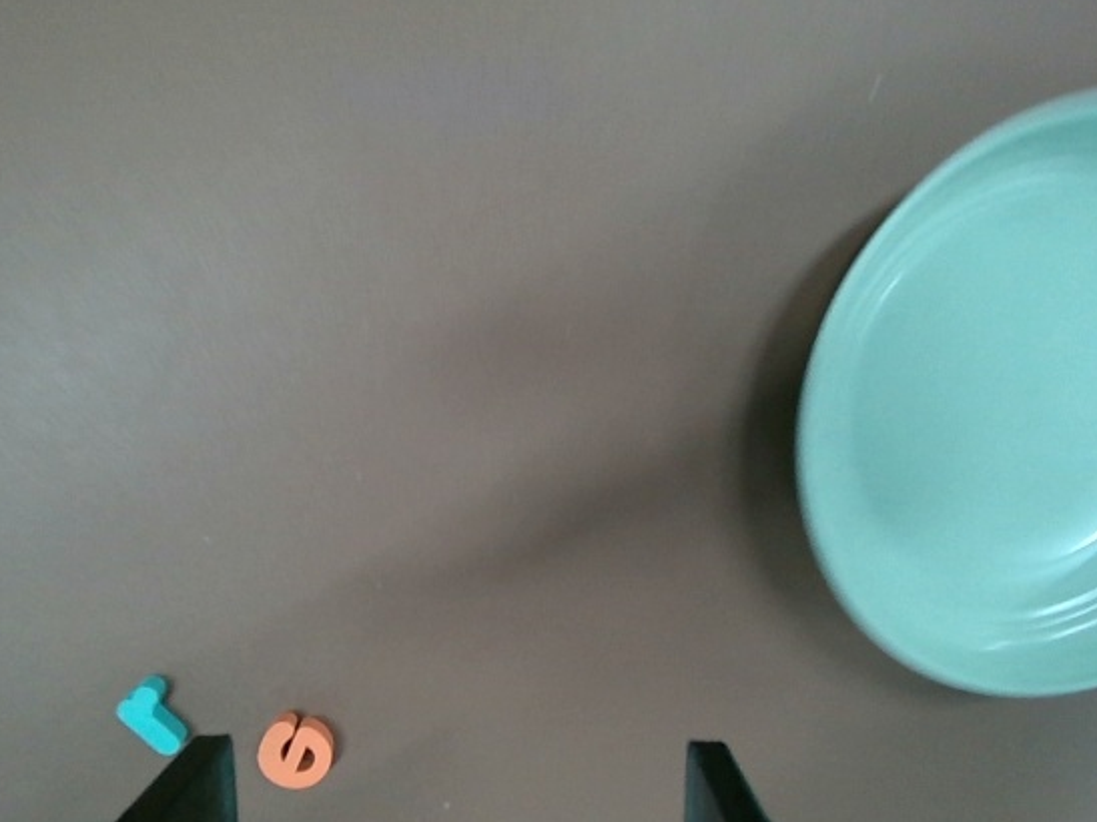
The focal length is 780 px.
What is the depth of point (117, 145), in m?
0.234
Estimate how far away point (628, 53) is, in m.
0.241
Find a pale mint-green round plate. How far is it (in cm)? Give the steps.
Position in the image: (979, 403)
Edges: (976, 141), (976, 690)
Apparent size = 690 - 141 = 549 px
Actual size ~ 18.4 cm
Depth = focal length * actual size / apparent size = 780 * 18.4 / 549 = 26.1 cm
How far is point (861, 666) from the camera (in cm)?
29.4
